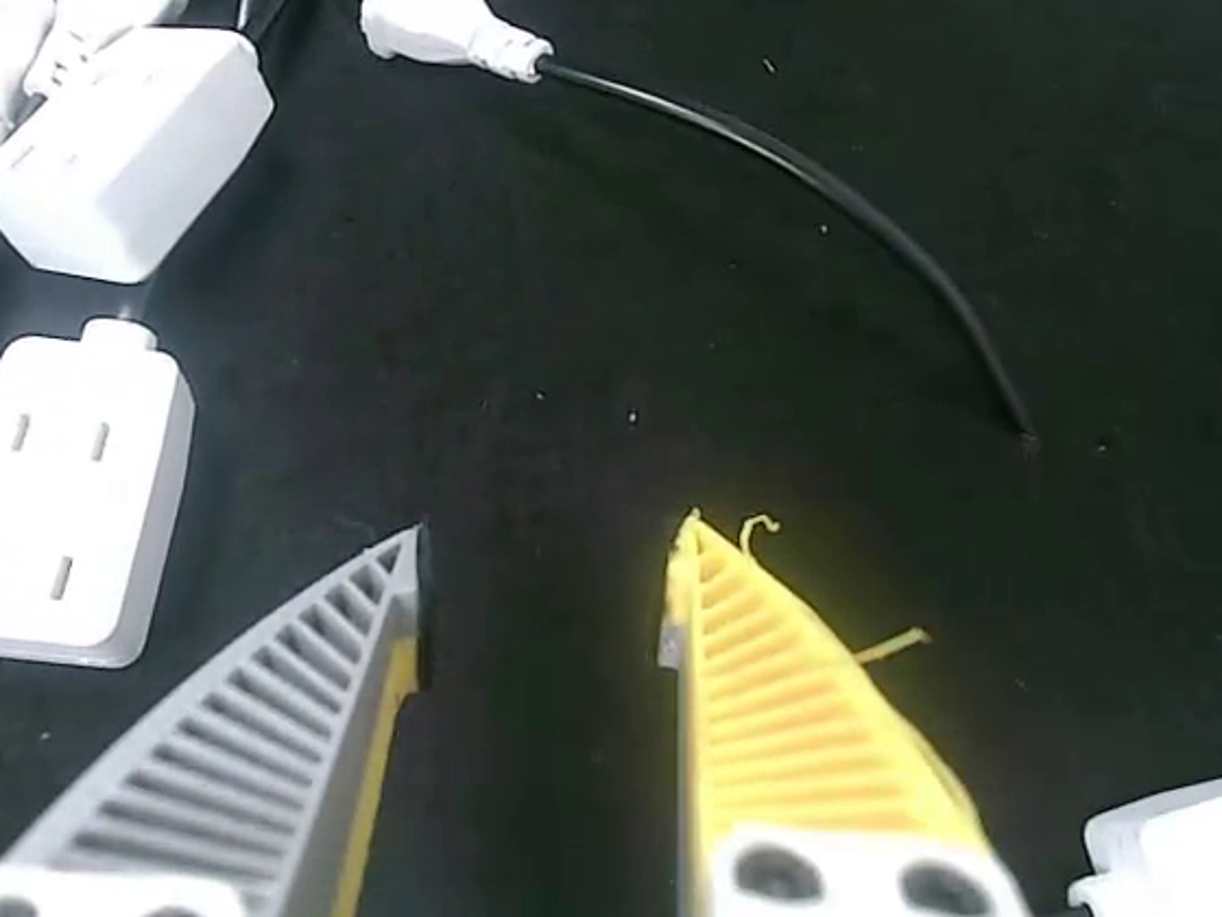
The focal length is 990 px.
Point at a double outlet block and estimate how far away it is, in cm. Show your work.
Position in the image: (55, 494)
Opposite edges: (17, 657), (103, 318)
Size in pixels = sqrt((103 - 17)^2 + (657 - 318)^2) = 350 px
Physical size: about 5.5 cm
Distance from the camera = focal length * physical size / size in pixels = 990 * 5.5 / 350 = 15.6 cm
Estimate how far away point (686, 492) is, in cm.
18.6
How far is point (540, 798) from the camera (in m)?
0.161
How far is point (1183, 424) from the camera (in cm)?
20.5
